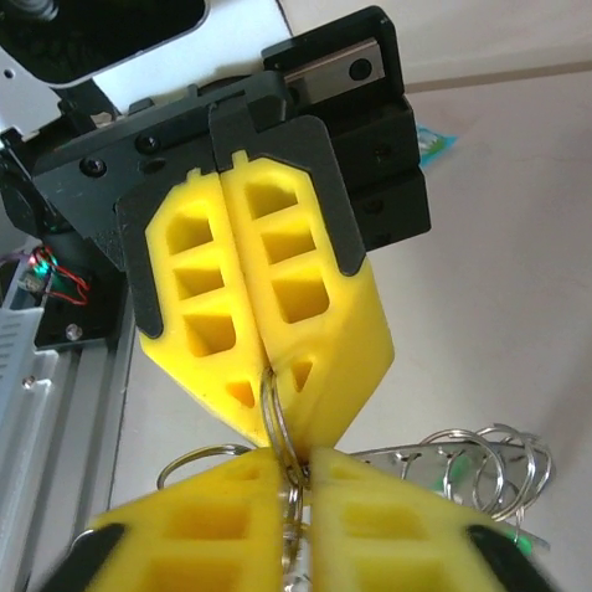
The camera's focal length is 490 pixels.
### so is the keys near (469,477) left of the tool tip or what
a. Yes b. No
b

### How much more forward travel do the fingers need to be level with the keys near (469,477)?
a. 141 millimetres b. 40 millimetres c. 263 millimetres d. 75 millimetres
a

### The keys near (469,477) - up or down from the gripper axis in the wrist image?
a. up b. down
b

